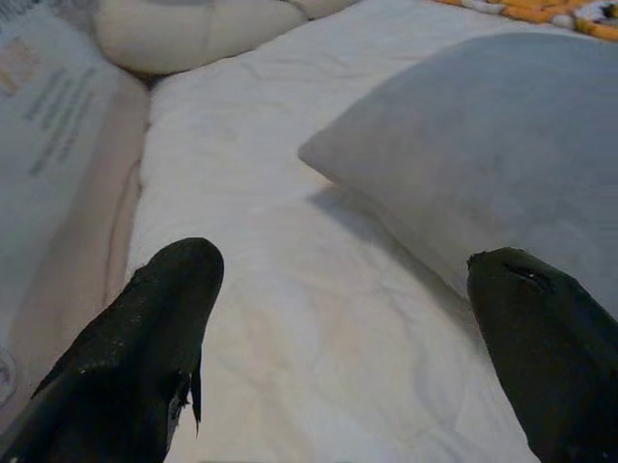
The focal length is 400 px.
- What's the camera's distance to the surface at (574, 122)?
(A) 9.4 in (B) 4.6 in
- A
- What depth does the camera see the surface at (52, 60) at?
(A) 40.7 in (B) 25.3 in
- B
- The surface at (309, 122) and the surface at (256, 355): which is further from the camera?
(A) the surface at (309, 122) (B) the surface at (256, 355)
- A
- How far is the surface at (489, 74) to the surface at (309, 122)?
(A) 6.6 in (B) 14.2 in
- B
- What's the distance to the surface at (489, 74) from the camera position?
(A) 44.6 in (B) 11.4 in (C) 22.5 in (D) 5.7 in
- B
- Of the two, the surface at (312, 338) and the surface at (244, 293), which is closest to the camera?
(A) the surface at (312, 338) (B) the surface at (244, 293)
- A
